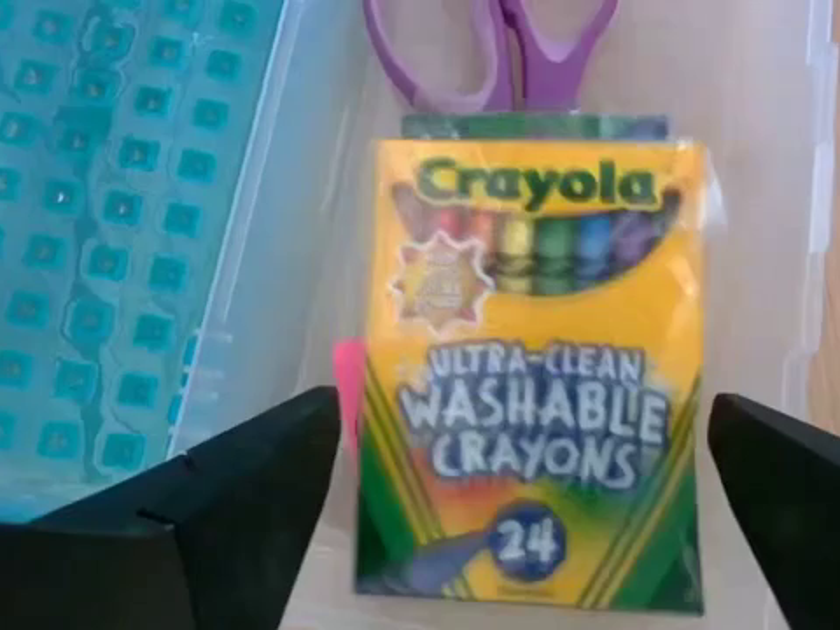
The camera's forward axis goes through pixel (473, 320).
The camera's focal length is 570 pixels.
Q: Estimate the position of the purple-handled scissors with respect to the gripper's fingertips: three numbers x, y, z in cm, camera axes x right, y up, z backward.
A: (1.4, 9.4, -5.3)
